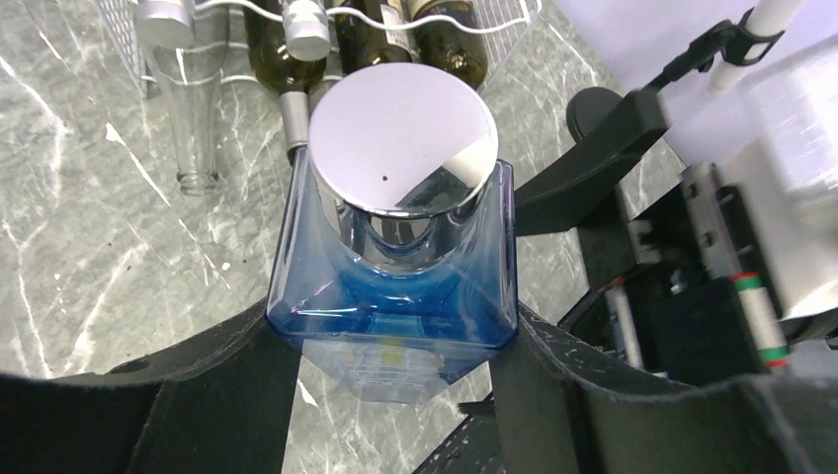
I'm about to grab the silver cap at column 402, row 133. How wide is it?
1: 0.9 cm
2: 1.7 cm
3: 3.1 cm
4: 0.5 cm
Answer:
3: 3.1 cm
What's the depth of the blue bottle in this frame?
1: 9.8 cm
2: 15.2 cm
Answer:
1: 9.8 cm
